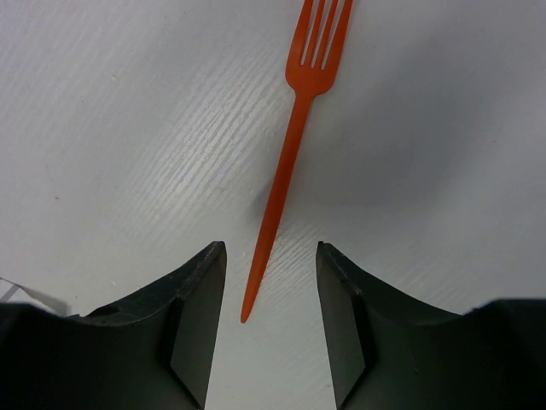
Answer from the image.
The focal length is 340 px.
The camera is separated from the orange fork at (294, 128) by 159 mm.
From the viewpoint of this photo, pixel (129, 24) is 152 mm away.
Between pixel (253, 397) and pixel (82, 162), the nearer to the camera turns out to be pixel (82, 162).
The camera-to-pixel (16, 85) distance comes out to 166 mm.
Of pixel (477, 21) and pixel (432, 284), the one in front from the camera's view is pixel (477, 21).
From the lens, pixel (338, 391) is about 104 mm away.
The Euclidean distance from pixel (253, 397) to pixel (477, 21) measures 236 mm.
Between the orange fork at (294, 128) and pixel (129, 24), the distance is 90 mm.
